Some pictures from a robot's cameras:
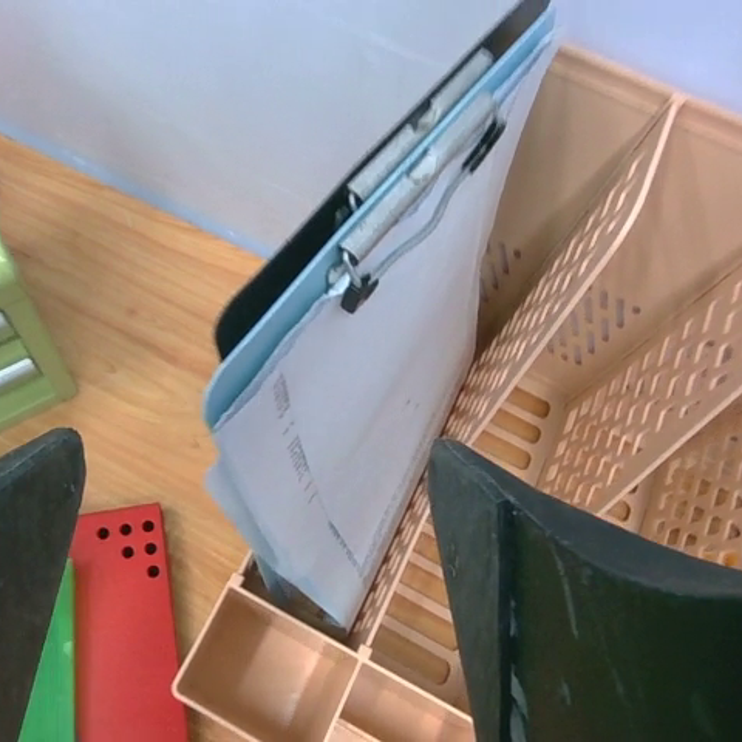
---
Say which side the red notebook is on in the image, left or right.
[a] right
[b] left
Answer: [b] left
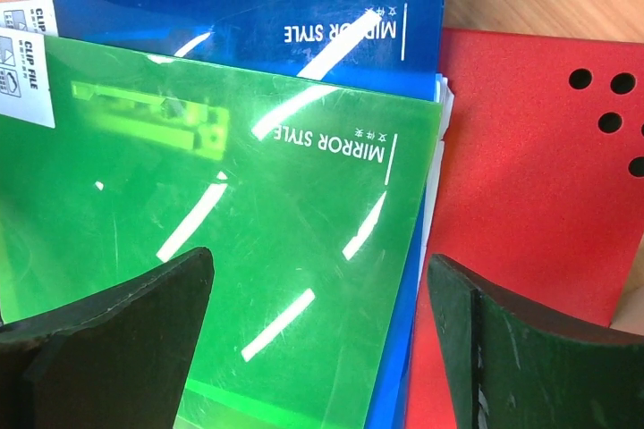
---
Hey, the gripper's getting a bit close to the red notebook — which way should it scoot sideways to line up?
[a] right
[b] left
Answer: [a] right
